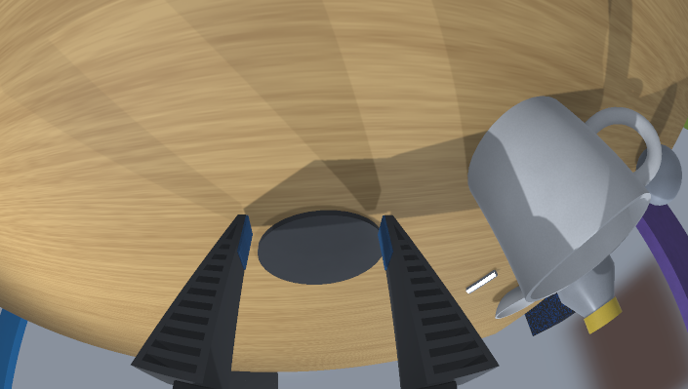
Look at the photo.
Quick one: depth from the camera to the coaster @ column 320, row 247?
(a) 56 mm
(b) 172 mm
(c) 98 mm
b
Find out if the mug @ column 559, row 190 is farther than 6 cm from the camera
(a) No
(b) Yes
b
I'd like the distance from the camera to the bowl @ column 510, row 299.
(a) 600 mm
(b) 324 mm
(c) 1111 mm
b
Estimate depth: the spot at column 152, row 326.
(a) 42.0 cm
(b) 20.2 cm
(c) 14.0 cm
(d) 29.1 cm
d
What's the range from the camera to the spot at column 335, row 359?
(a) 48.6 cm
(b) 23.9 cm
a
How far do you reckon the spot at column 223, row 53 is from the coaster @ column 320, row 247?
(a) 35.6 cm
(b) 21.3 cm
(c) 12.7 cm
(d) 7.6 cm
c
